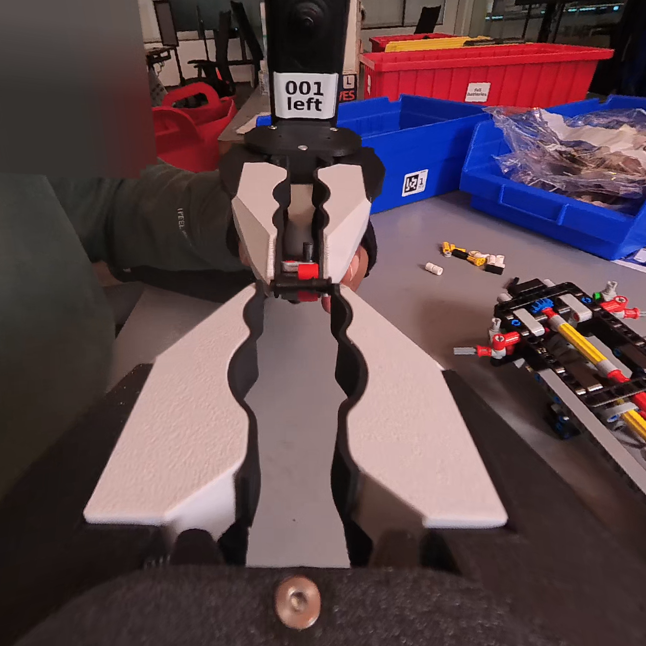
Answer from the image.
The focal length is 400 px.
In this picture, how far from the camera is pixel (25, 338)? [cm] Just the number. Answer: 23
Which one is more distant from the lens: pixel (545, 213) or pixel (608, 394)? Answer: pixel (545, 213)
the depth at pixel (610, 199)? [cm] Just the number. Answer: 47
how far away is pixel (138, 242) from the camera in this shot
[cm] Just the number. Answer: 39
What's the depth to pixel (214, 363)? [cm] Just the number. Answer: 9
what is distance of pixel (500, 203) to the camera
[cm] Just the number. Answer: 48
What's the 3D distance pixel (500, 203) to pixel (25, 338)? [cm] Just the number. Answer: 49
